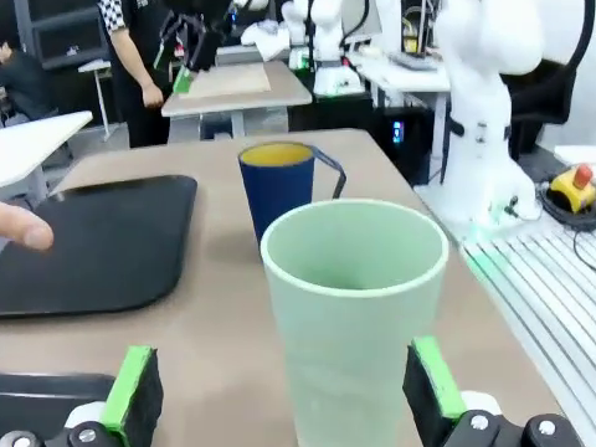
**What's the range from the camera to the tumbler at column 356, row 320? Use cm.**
17.8cm.

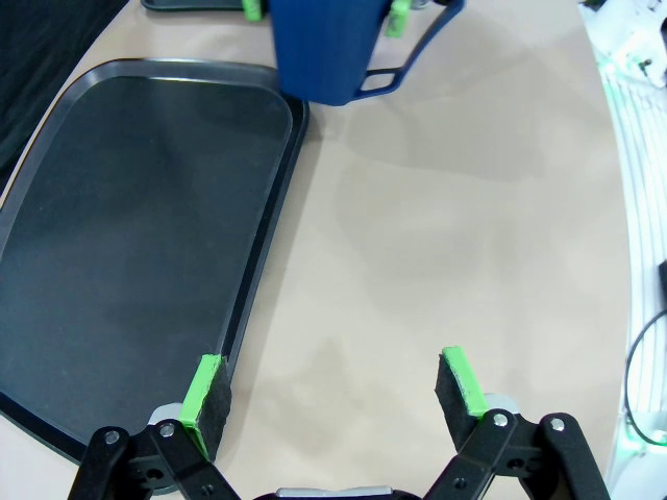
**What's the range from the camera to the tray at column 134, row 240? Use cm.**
25.7cm.

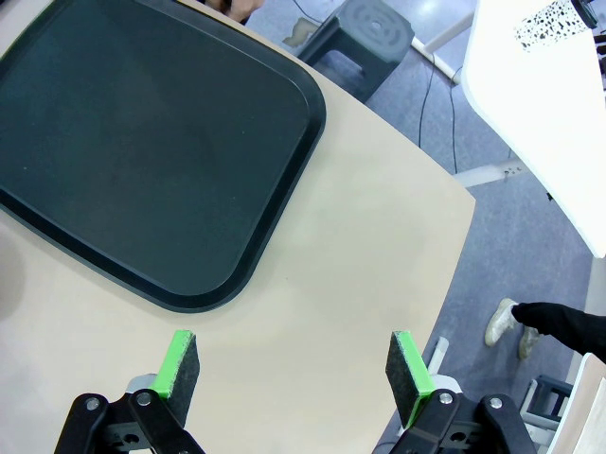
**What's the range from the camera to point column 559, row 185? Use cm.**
52.3cm.

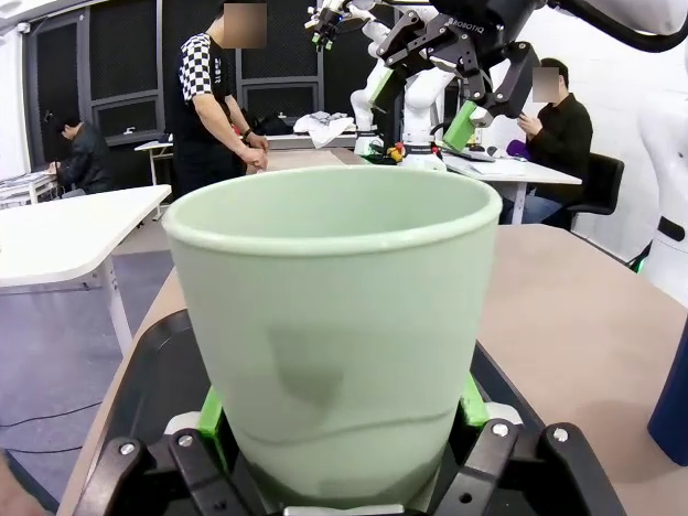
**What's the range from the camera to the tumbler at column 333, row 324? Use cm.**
6.9cm.

